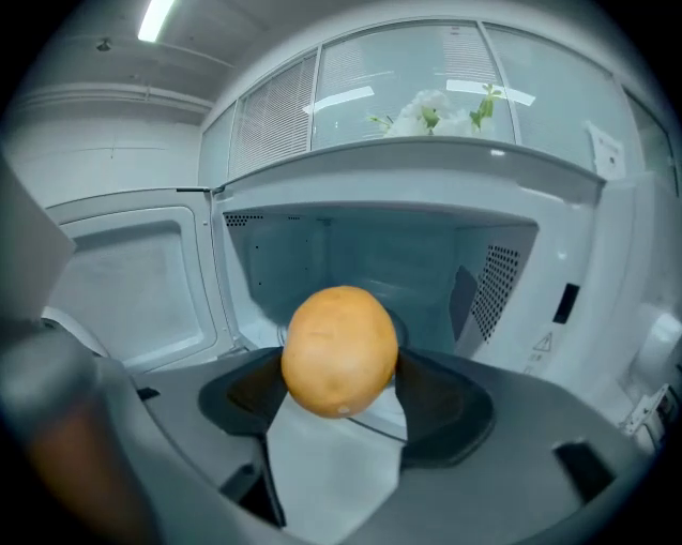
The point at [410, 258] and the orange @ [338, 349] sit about 31 cm from each other.
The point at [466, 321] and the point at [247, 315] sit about 29 cm from each other.
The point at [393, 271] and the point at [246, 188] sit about 32 cm from each other.
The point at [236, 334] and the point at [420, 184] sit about 29 cm from each other.
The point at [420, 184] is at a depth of 7 cm.
